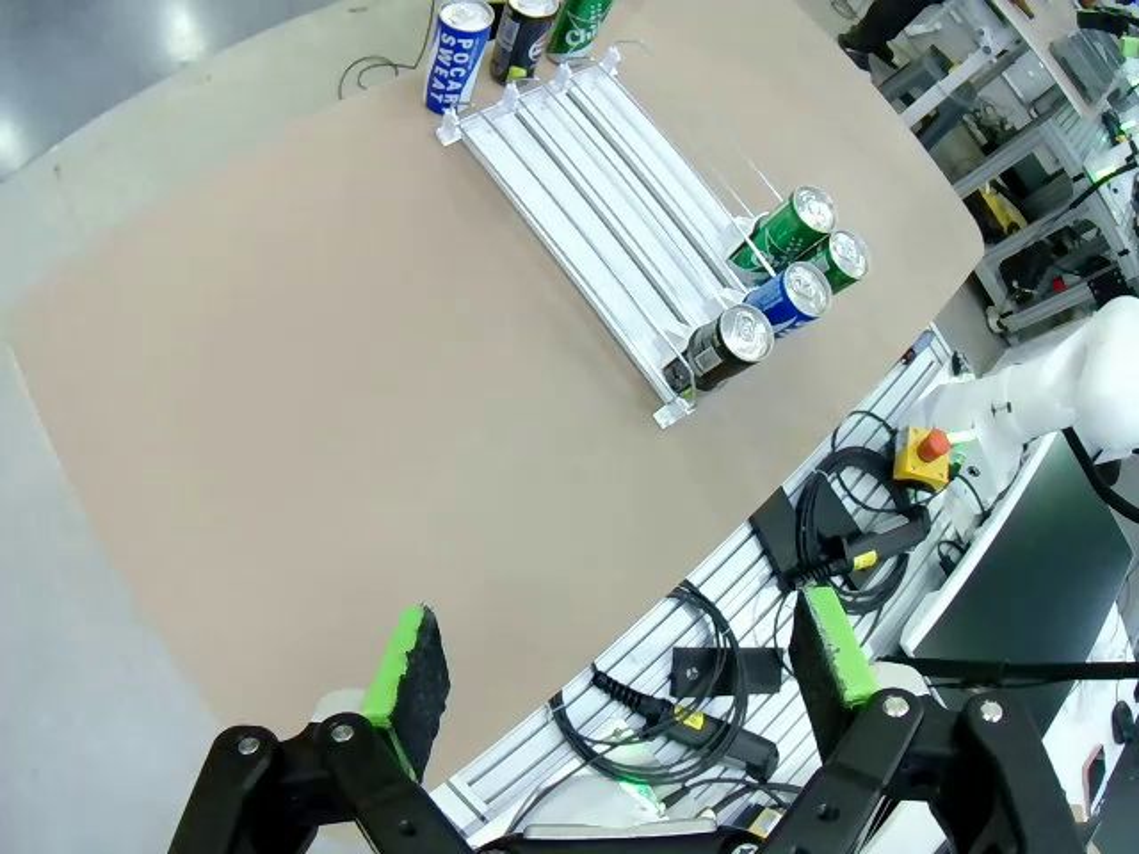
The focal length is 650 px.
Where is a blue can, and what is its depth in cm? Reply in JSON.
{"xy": [796, 298], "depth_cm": 51.7}
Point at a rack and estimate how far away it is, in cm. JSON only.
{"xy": [630, 221], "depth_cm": 64.4}
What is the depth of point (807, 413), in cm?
66.9
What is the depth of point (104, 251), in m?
0.486
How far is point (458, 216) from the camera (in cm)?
59.6
